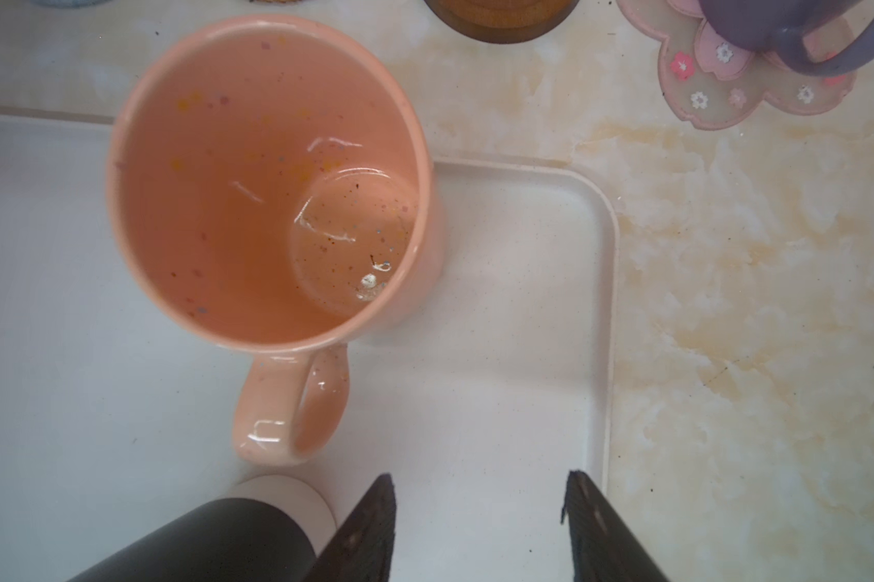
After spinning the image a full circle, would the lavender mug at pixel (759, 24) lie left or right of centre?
right
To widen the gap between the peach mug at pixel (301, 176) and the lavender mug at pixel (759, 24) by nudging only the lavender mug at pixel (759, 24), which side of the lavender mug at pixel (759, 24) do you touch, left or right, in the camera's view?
left
